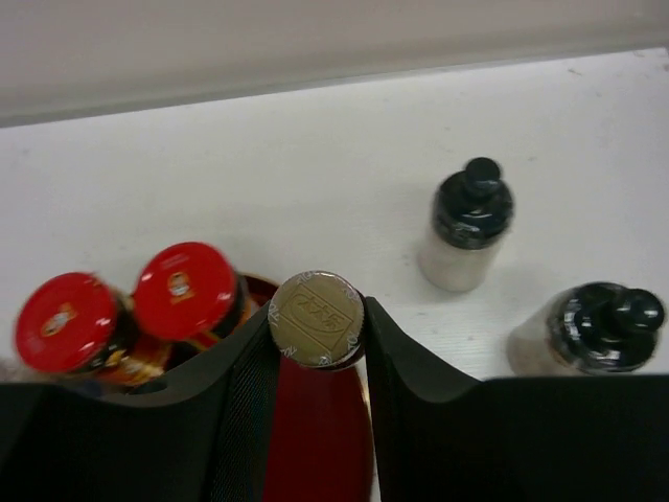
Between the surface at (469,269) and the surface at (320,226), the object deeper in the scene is the surface at (320,226).
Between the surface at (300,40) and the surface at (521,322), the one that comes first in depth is the surface at (521,322).
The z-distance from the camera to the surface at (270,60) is fifty-one centimetres.
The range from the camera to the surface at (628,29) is forty-nine centimetres.
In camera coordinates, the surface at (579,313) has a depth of twenty-five centimetres.
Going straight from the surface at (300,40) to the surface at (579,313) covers forty-two centimetres.
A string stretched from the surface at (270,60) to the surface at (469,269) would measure thirty-six centimetres.
